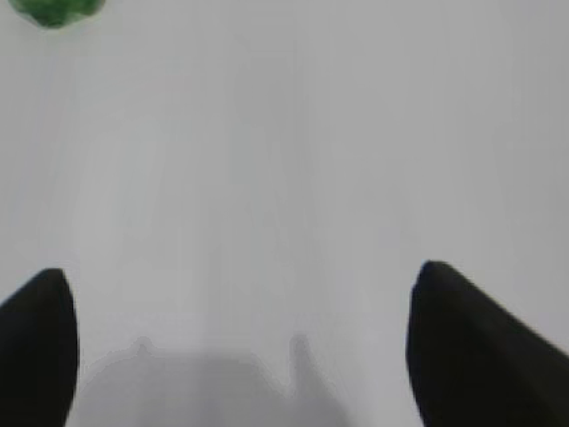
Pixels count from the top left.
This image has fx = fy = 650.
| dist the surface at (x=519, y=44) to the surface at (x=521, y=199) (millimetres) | 103 |
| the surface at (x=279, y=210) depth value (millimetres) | 309 |
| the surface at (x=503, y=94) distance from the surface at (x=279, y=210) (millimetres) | 138 |
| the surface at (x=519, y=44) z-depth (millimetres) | 368 |
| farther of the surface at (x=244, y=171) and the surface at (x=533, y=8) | surface at (x=533, y=8) |
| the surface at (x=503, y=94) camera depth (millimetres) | 349 |
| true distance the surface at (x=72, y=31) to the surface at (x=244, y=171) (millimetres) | 139 |
